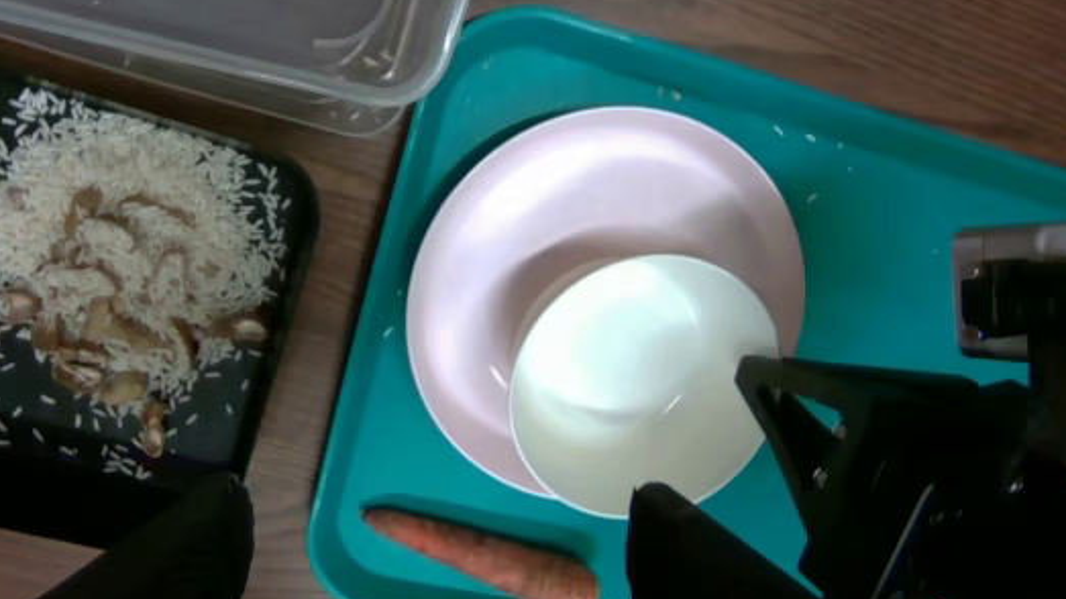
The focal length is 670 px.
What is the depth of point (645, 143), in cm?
29.3
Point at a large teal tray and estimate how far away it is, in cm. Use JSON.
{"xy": [885, 182], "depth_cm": 32.2}
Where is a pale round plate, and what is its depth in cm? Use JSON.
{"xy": [618, 182], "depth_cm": 29.9}
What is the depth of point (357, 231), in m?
0.304
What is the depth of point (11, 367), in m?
0.297
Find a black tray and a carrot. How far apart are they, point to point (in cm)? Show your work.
Black tray: at (29, 487), depth ≈ 31.0 cm
Carrot: at (528, 571), depth ≈ 32.7 cm
Difference in the image plane ≈ 24.2 cm
Depth difference = 32.7 - 31.0 = 1.7 cm
Straight-line distance = √(difference in the image plane² + depth difference²) = √(24.2² + 1.7²) = 24.3 cm
